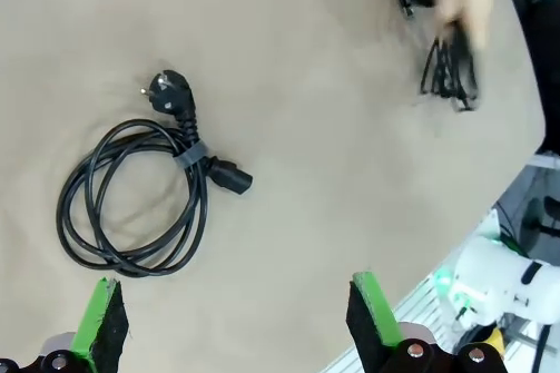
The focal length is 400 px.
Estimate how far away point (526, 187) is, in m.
2.014
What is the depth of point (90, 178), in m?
0.306
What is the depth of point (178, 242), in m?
0.371
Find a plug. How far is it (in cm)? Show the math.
Position in the image: (169, 96)
Opposite edges: (156, 76), (185, 114)
Apparent span = √((185 − 156)² + (114 − 76)²) = 48 px
Real span ≈ 4.0 cm
Distance from the camera = focal length × real span ÷ apparent span = 400 × 4.0 ÷ 48 = 33.3 cm
